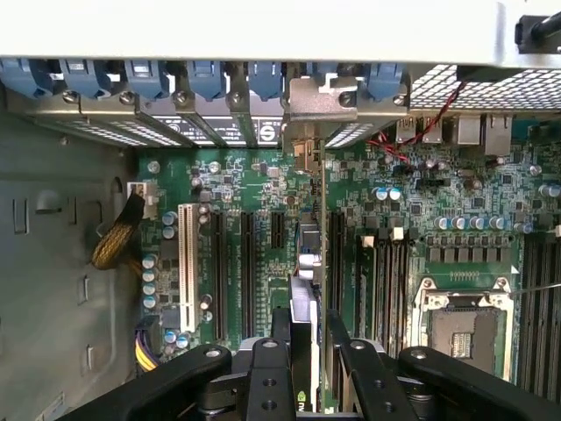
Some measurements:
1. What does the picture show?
It shows a robot-style gripper working inside an open computer case above a green motherboard.
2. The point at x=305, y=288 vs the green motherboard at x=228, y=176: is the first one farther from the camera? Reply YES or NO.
NO.
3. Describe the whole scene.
A black gripper reaches into an open metal computer case from the bottom of the view, around an upright card. A green circuit board with slots, capacitors and a processor socket fills much of the case. Blue clips line the top edge, and a bare grey metal panel is on the left.
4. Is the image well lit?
Yes, the inside of the case is lit well enough to make out the parts on the board.
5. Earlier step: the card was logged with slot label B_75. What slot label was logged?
The logged slot label was B_75.
